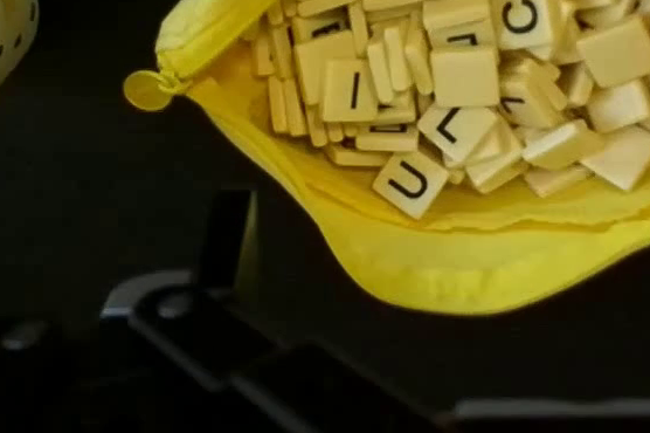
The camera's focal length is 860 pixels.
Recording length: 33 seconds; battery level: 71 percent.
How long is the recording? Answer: The recording is 33 seconds long.
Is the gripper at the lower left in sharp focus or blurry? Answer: Somewhat blurry
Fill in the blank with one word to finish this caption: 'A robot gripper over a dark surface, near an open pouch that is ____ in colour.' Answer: Yellow
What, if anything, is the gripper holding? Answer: The gripper doesn't appear to be holding anything.
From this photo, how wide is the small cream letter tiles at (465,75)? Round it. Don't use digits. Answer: Two centimetres.
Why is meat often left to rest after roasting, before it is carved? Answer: Resting helps the meat keep more of its juices when it is cut.
